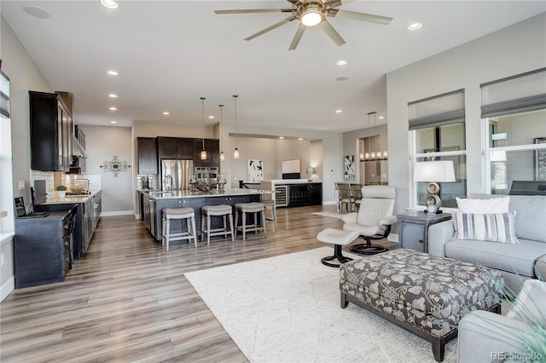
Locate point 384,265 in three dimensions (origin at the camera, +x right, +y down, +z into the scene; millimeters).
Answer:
(904, 683, 2350)

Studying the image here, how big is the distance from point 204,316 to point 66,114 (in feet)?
13.3

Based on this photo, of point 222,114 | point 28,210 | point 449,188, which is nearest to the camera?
point 28,210

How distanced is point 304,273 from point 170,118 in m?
6.52

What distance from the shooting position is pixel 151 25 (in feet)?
10.6

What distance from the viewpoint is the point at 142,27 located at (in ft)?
10.7

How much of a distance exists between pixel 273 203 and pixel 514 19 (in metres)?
4.71

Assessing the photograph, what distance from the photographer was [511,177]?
3.61 meters

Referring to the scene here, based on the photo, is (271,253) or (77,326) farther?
(271,253)

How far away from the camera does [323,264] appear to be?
380 cm

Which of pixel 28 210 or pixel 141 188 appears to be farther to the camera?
pixel 141 188

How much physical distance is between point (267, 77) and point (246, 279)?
11.2 ft

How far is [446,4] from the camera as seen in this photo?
117 inches

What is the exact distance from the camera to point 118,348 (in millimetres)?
2023

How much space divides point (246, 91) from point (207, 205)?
7.92 feet

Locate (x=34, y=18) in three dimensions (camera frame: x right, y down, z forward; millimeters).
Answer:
(-2528, -1732, 3066)

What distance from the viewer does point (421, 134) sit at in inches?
183

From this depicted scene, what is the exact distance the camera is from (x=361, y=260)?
99.8 inches

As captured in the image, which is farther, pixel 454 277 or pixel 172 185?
pixel 172 185

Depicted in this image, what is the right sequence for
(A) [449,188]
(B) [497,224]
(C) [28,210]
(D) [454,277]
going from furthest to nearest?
1. (A) [449,188]
2. (C) [28,210]
3. (B) [497,224]
4. (D) [454,277]

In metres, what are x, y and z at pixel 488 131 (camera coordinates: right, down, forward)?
(2.80, -0.65, 3.76)

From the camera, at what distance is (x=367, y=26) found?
3.36m

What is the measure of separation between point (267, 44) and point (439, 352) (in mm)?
3658
